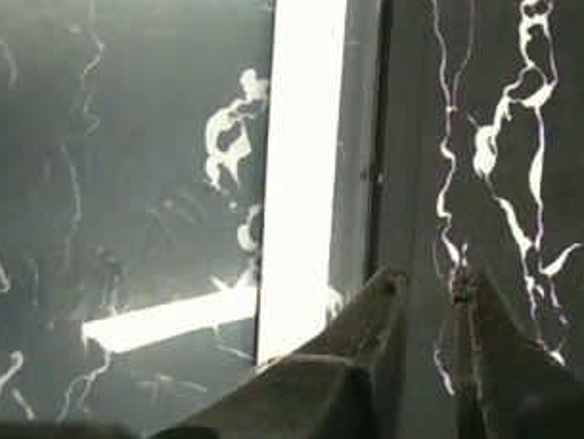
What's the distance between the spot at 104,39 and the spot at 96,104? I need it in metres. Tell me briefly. My estimate is 0.021m.
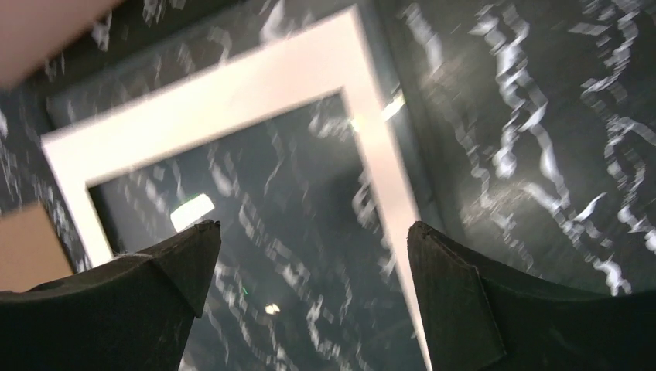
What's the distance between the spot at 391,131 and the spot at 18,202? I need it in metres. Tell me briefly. My estimate is 0.390m.
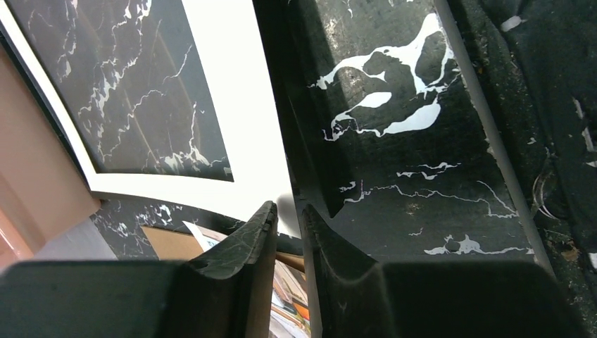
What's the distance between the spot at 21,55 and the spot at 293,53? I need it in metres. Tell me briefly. My estimate is 0.439m.
